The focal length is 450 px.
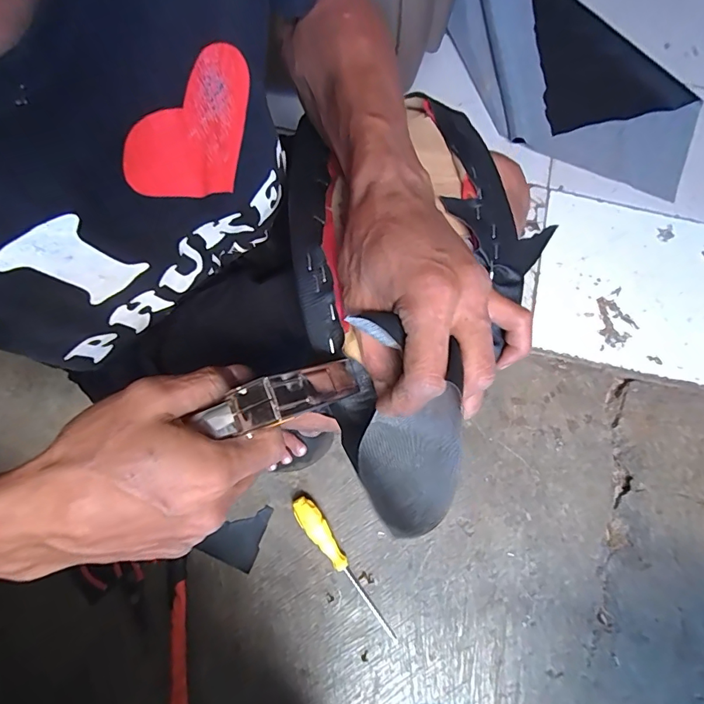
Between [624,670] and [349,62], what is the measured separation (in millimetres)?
762

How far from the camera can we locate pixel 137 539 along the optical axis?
224mm

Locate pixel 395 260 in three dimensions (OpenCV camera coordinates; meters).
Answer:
(0.023, -0.047, 0.233)

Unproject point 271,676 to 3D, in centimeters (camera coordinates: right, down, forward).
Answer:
(-10.2, 41.1, 56.9)

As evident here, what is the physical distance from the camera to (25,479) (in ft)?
0.675

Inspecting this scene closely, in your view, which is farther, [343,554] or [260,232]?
[343,554]

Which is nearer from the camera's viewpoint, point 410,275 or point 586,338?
point 410,275

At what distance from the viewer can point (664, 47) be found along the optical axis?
855mm

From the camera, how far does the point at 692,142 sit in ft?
2.668

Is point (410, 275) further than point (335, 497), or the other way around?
point (335, 497)

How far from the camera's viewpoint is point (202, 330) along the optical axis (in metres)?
0.384

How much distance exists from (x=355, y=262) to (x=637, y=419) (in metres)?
0.637

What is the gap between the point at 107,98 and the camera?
0.208 meters

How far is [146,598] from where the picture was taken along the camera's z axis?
588 millimetres

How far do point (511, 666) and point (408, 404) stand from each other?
547 mm

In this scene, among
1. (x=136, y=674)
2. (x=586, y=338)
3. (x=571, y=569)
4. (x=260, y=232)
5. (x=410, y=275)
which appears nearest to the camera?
(x=410, y=275)

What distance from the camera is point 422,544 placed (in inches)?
24.59

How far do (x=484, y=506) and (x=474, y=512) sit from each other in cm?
1.6

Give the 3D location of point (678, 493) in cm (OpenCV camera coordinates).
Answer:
(47.6, 20.6, 65.5)

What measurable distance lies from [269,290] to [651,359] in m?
0.638

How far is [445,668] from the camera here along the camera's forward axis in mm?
583

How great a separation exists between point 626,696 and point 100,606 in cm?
68.5

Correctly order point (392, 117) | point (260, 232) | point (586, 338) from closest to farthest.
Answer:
point (392, 117), point (260, 232), point (586, 338)
